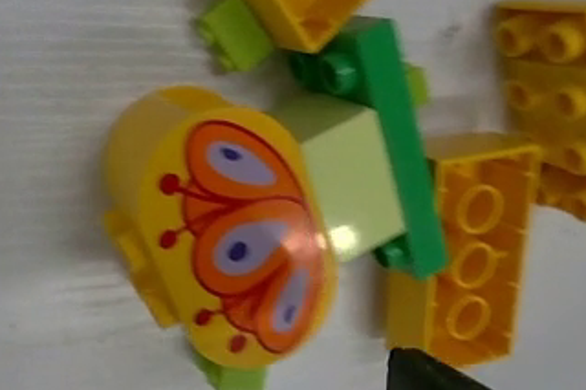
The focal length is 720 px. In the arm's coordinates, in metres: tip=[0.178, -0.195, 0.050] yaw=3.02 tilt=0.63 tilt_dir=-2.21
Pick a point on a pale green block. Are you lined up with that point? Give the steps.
Pale green block: pixel (336, 130)
Where the gripper would land if lowered vertically: (120, 297)
Gap right in the picture ≈ 0.041 m
Gap up in the picture ≈ 0.044 m
Picture right, in the arm's axes = (cos(yaw), sin(yaw)) = (cos(3.02), sin(3.02)) = (-0.993, 0.121)
Picture up, in the arm's axes = (-sin(yaw), cos(yaw)) = (-0.121, -0.993)
Move = gap right × picture right + gap up × picture up = 0.041 × (-0.993, 0.121) + 0.044 × (-0.121, -0.993) = (-0.046, -0.039) m
Target = tip + move = (0.178, -0.195) + (-0.046, -0.039) = (0.132, -0.234) m
Distance to move = √((-0.046)² + (-0.039)²) = 0.060 m
Lined up (within 0.02 m)? 0.060 ≥ 0.02, so no
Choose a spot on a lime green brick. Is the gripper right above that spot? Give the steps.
Lime green brick: pixel (238, 43)
Where the gripper would land if lowered vertically: (120, 297)
Gap right in the picture ≈ 0.028 m
Gap up in the picture ≈ 0.063 m
Picture right, in the arm's axes = (cos(yaw), sin(yaw)) = (cos(3.02), sin(3.02)) = (-0.993, 0.121)
Picture up, in the arm's axes = (-sin(yaw), cos(yaw)) = (-0.121, -0.993)
Move = gap right × picture right + gap up × picture up = 0.028 × (-0.993, 0.121) + 0.063 × (-0.121, -0.993) = (-0.035, -0.059) m
Target = tip + move = (0.178, -0.195) + (-0.035, -0.059) = (0.143, -0.254) m
Distance to move = √((-0.035)² + (-0.059)²) = 0.069 m
Lined up (within 0.02 m)? 0.069 ≥ 0.02, so no
